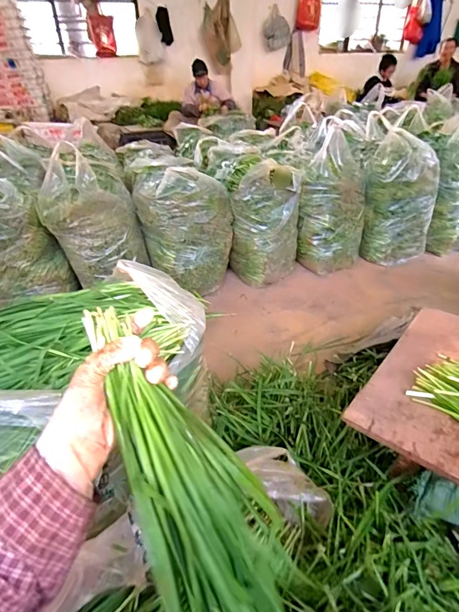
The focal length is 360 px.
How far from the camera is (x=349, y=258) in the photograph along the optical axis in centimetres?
163.8

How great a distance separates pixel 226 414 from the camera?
82.7 cm

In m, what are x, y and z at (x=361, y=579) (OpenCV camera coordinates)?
(0.203, 0.420, 0.555)

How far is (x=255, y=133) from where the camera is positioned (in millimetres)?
2145

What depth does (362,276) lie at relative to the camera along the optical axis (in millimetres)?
1686

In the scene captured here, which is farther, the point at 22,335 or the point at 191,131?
the point at 191,131

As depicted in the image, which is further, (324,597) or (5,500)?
(324,597)

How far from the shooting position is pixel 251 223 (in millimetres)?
1448

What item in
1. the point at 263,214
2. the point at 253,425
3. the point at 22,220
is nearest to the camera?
the point at 253,425

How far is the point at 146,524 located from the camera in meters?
0.294

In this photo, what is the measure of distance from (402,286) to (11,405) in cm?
152.5

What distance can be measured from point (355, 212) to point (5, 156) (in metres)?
1.532

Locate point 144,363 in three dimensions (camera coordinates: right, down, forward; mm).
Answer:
(-76, 51, 324)

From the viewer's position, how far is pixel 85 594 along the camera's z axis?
0.612 m

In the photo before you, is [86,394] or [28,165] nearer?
[86,394]

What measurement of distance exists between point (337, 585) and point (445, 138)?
1791 mm

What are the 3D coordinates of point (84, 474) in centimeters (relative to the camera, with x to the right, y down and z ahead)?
(-12.5, 14.5, 31.1)

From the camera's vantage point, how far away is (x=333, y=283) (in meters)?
1.632

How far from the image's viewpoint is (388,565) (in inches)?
22.35

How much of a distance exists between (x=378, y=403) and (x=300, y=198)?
111.8 centimetres

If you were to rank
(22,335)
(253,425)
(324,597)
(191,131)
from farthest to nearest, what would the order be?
1. (191,131)
2. (253,425)
3. (22,335)
4. (324,597)

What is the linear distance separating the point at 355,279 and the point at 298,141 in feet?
2.626

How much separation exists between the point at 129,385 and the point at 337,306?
1.279m
